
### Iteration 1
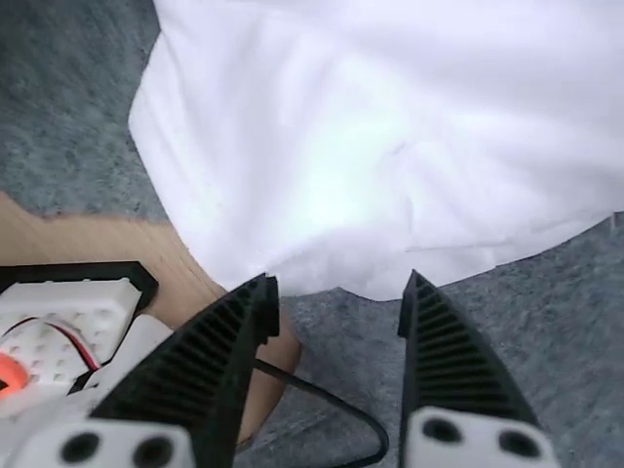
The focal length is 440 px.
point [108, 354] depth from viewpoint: 19 centimetres.

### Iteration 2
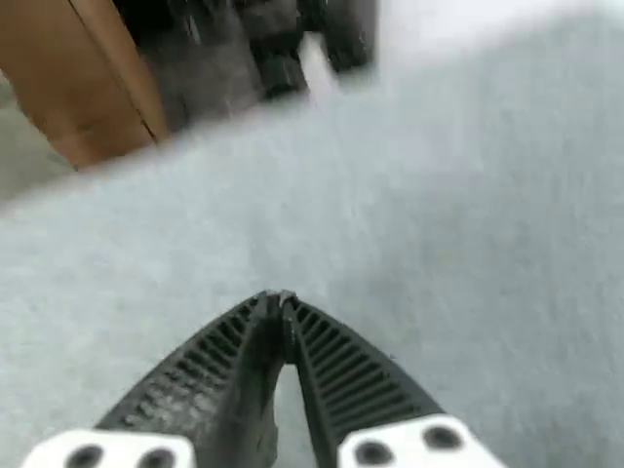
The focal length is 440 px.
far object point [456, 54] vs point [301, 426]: Point [456, 54].

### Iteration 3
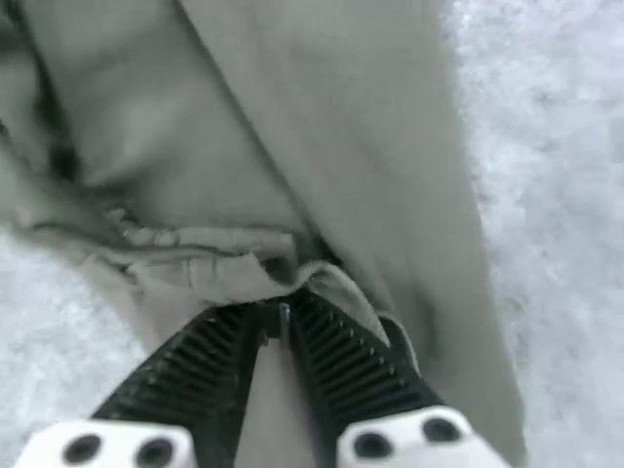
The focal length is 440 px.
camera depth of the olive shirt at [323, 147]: 12 centimetres.
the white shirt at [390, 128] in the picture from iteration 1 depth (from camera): 15 centimetres.
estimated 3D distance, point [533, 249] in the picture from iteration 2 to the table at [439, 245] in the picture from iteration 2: 6 centimetres.
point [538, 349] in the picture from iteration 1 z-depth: 19 centimetres.
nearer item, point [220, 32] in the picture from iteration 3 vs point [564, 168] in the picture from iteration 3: Point [220, 32] in the picture from iteration 3.
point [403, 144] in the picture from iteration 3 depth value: 12 centimetres.
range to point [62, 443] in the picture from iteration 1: 7 centimetres.
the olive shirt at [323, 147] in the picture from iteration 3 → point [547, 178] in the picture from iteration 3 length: 7 centimetres.
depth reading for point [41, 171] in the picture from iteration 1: 17 centimetres.
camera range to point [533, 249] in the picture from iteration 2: 31 centimetres.
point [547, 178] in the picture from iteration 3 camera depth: 13 centimetres.
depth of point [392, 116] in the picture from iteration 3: 12 centimetres.
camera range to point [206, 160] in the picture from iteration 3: 12 centimetres.
